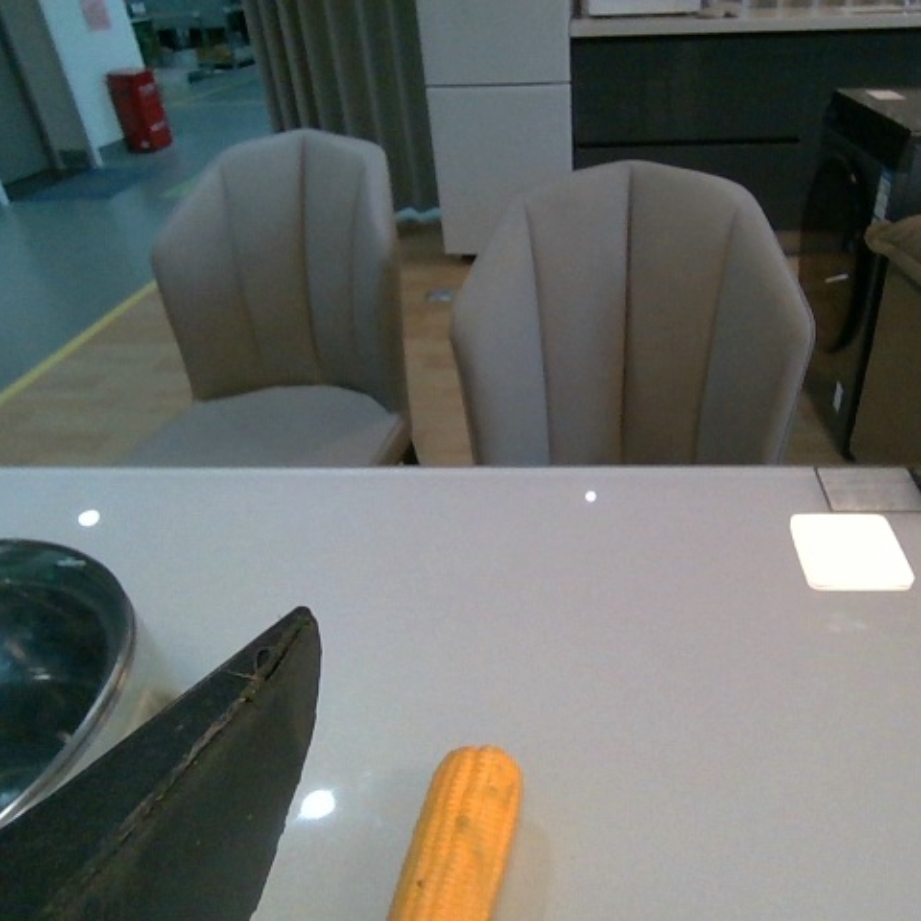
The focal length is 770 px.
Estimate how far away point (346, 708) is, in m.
0.528
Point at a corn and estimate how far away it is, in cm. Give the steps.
Pixel: (459, 835)
Edges: (417, 826), (509, 852)
Size in pixels = sqrt((509 - 417)**2 + (852 - 826)**2) = 96 px
Actual size ~ 4.9 cm
Depth = focal length * actual size / size in pixels = 770 * 4.9 / 96 = 39.3 cm
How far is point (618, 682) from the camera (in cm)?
55.4
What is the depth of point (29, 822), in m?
0.064
